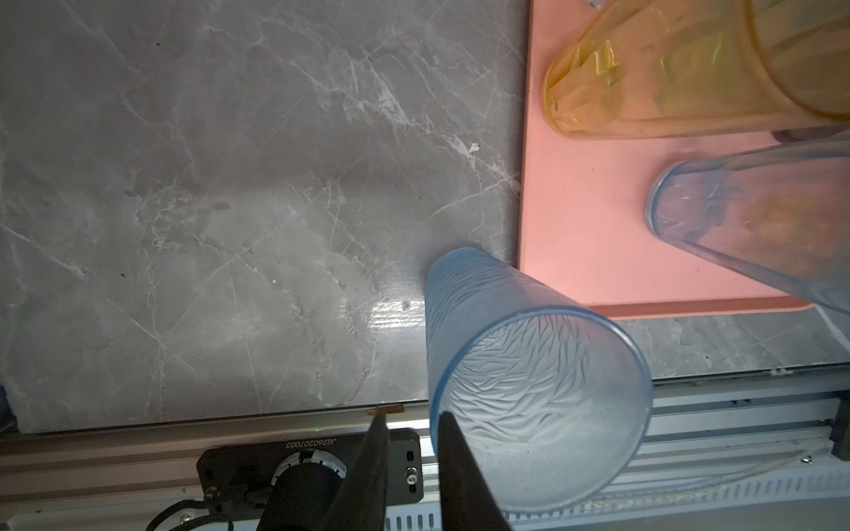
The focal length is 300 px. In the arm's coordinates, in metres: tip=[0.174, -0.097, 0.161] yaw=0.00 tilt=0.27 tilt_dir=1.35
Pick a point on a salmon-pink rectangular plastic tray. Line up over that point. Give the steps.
Salmon-pink rectangular plastic tray: at (591, 251)
Where the gripper would land: (405, 286)
Gap right in the picture ≈ 0.150 m
Gap up in the picture ≈ 0.025 m
Picture right, in the arm's axes = (cos(yaw), sin(yaw)) = (cos(0.00), sin(0.00)) = (1.000, 0.000)
Picture up, in the arm's axes = (-sin(yaw), cos(yaw)) = (0.000, 1.000)
Move = gap right × picture right + gap up × picture up = 0.150 × (1.000, 0.000) + 0.025 × (0.000, 1.000) = (0.150, 0.025) m
New position = tip + move = (0.174, -0.097) + (0.150, 0.025) = (0.324, -0.072) m
Length of the move = √(0.150² + 0.025²) = 0.152 m
Lined up to begin with (within 0.02 m)? 0.152 ≥ 0.02, so no
